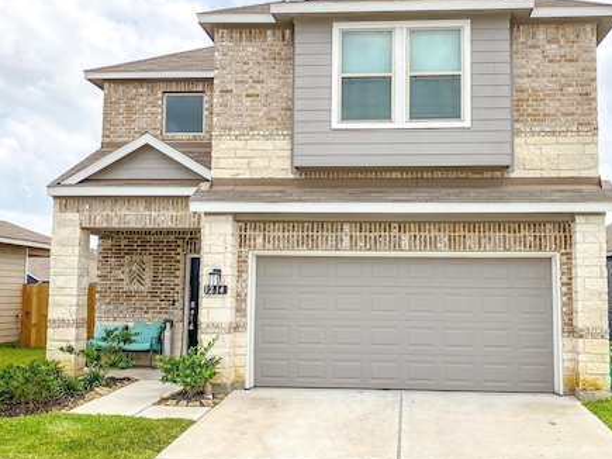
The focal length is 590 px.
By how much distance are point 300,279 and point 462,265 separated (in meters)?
2.54

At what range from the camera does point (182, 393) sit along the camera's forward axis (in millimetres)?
9060

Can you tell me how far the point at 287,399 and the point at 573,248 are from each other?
4726 millimetres

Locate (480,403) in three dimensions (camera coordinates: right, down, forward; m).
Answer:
(2.44, 2.43, 8.20)

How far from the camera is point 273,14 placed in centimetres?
922

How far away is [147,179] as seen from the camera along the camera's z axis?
10.3 m

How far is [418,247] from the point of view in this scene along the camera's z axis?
9.01m

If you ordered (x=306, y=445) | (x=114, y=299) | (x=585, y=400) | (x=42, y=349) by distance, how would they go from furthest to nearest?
(x=42, y=349) → (x=114, y=299) → (x=585, y=400) → (x=306, y=445)

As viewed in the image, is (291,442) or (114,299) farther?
(114,299)

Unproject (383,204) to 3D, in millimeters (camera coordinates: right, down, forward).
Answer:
(1136, -363, 8623)

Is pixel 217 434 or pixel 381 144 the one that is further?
pixel 381 144

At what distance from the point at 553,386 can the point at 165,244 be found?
7577 mm

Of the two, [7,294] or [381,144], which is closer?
[381,144]

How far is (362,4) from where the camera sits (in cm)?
891

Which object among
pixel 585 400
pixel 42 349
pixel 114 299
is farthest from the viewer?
pixel 42 349

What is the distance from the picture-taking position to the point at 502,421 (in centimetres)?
728

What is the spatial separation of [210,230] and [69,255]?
272 centimetres

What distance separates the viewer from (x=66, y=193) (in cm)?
1029

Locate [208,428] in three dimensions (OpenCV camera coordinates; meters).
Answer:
(-1.14, 2.36, 7.21)

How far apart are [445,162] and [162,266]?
619cm

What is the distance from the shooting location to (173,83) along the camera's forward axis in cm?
1218

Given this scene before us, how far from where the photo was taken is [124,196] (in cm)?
1022

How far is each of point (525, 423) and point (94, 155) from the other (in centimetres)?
903
